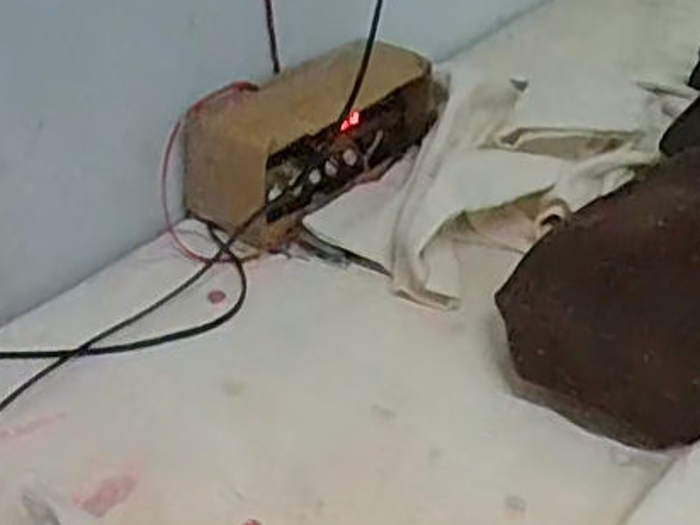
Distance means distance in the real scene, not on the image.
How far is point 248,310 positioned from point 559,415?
0.192m

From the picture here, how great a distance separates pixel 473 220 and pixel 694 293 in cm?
16.8

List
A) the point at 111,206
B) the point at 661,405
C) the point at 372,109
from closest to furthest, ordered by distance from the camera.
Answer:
the point at 661,405
the point at 111,206
the point at 372,109

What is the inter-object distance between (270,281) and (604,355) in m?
0.211

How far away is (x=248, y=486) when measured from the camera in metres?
0.456

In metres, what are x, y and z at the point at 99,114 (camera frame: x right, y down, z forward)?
(-0.152, -0.090, 0.572)

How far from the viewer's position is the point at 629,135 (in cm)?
65.4

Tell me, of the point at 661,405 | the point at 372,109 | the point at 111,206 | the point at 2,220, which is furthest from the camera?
the point at 372,109

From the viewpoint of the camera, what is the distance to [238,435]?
0.483 m

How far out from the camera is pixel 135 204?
1.981 ft

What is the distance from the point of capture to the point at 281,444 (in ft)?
1.571

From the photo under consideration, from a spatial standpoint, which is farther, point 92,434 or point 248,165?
point 248,165

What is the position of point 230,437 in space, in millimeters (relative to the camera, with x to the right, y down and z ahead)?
(-61, 89, 481)

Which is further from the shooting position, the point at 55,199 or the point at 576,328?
the point at 55,199

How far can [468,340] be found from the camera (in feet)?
1.785

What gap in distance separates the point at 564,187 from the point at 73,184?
1.005ft

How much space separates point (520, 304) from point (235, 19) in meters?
0.273

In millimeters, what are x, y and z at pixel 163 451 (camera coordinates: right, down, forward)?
(-93, 94, 473)

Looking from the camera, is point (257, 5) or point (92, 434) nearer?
point (92, 434)

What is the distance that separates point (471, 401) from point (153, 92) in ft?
0.901

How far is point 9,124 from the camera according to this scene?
0.525 metres

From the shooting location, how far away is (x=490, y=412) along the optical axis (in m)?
0.499

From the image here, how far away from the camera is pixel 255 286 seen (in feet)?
1.923
